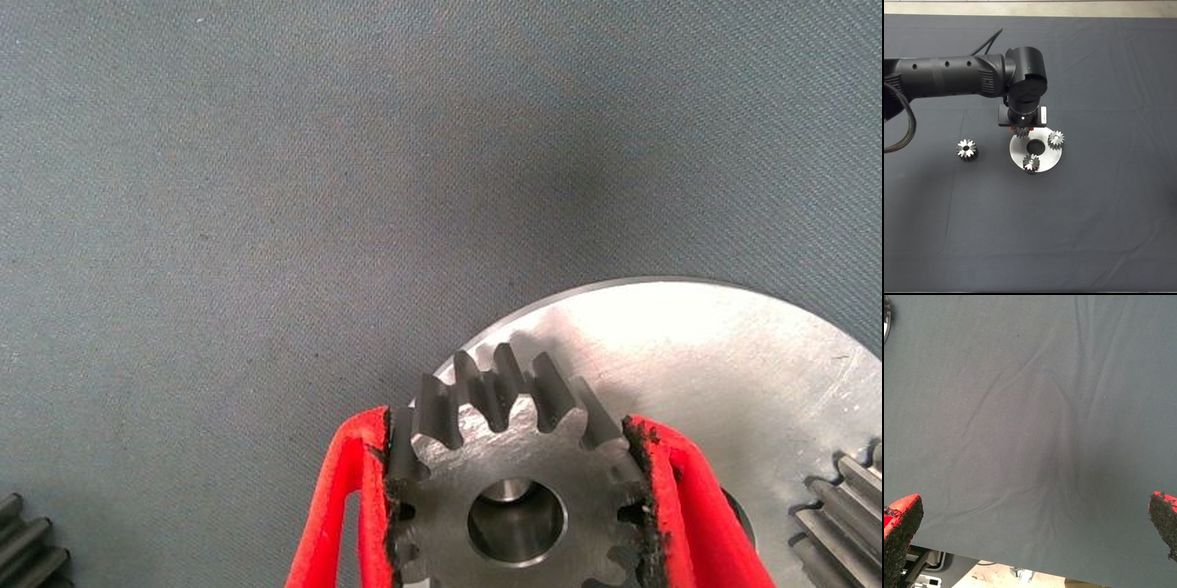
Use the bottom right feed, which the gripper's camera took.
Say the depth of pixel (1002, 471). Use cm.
35.1 centimetres
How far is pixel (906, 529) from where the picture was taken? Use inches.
3.2 inches
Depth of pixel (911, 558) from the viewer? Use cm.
82.6 centimetres
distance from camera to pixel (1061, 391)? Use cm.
33.3 centimetres
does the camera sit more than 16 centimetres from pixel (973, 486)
Yes
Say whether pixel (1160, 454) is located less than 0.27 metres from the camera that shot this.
No
